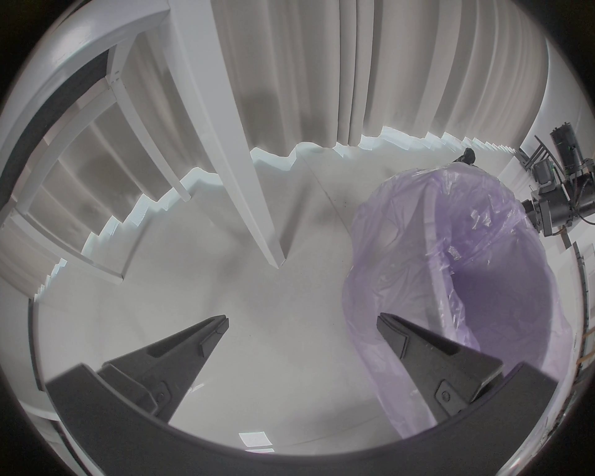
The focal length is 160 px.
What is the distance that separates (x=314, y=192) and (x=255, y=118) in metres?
0.276

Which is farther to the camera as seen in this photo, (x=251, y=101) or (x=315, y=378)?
(x=251, y=101)

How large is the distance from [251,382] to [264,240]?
254 millimetres

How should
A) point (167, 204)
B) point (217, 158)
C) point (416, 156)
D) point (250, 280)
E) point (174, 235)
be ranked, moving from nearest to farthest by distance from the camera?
1. point (217, 158)
2. point (250, 280)
3. point (174, 235)
4. point (167, 204)
5. point (416, 156)

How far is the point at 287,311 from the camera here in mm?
278

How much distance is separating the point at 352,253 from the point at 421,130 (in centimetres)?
64.3

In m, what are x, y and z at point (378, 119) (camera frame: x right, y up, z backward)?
(0.285, 0.419, -0.440)

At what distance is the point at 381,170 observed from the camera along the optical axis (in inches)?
17.98

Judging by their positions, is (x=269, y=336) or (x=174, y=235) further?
(x=174, y=235)

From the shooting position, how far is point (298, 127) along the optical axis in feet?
1.458

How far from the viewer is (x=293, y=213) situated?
1.268ft

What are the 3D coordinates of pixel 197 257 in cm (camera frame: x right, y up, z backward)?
(-23.4, -4.3, -33.9)

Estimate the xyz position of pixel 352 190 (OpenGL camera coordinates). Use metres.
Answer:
(0.152, 0.132, -0.415)

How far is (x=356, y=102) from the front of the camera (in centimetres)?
34.4

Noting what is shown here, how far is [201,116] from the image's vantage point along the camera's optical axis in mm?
75

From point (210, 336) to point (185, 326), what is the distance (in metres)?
0.303

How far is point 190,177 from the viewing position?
49.5cm

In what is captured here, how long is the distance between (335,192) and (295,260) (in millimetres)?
217

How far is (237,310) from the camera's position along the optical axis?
282 mm

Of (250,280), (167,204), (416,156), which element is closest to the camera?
(250,280)

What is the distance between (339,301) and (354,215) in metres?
0.205

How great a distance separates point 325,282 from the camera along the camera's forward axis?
0.987ft
